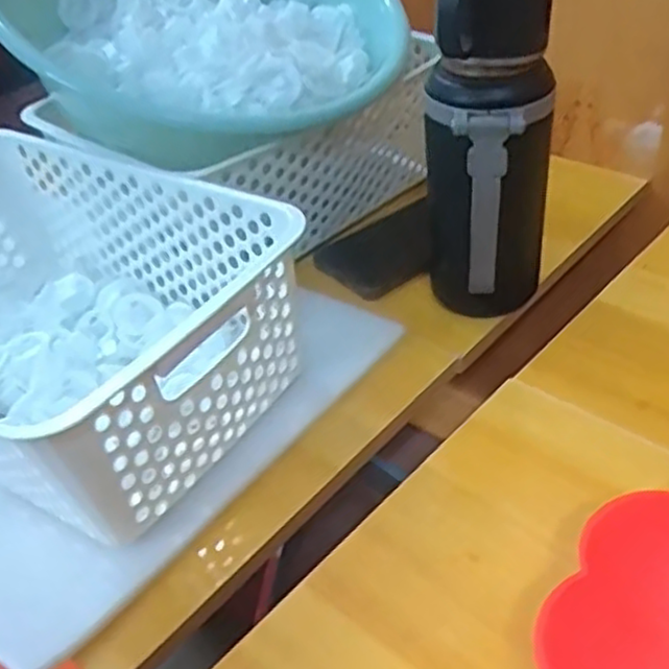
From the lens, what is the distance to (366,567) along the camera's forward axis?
386 millimetres

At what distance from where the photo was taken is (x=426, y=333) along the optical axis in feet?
1.76

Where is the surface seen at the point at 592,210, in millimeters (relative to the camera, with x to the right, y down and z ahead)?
(220, -105, 637)

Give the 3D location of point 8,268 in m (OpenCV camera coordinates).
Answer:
(-0.247, -0.048, 0.607)

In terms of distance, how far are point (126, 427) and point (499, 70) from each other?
302 mm

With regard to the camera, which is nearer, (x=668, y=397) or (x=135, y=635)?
(x=135, y=635)

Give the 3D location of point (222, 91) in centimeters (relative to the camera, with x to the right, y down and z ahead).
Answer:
(-7.6, -16.7, 55.3)

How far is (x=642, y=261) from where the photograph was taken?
0.58 meters

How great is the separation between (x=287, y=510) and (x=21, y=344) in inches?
8.60

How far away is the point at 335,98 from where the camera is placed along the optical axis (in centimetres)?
57.1

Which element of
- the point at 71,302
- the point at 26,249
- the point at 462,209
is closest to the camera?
the point at 462,209

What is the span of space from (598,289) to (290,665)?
1.186 feet

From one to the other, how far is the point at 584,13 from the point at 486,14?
0.988 feet

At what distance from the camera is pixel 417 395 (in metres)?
0.50

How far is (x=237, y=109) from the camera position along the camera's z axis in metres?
0.55

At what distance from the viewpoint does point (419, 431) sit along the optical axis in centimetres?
47.7

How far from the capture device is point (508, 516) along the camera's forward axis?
0.41 m

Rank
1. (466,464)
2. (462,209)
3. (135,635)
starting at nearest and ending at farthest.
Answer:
(135,635)
(466,464)
(462,209)

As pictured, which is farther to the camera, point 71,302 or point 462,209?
point 71,302

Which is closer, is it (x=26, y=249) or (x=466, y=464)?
(x=466, y=464)

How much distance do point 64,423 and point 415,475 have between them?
200 mm

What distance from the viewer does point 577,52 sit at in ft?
2.29

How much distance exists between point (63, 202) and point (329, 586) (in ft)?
1.21
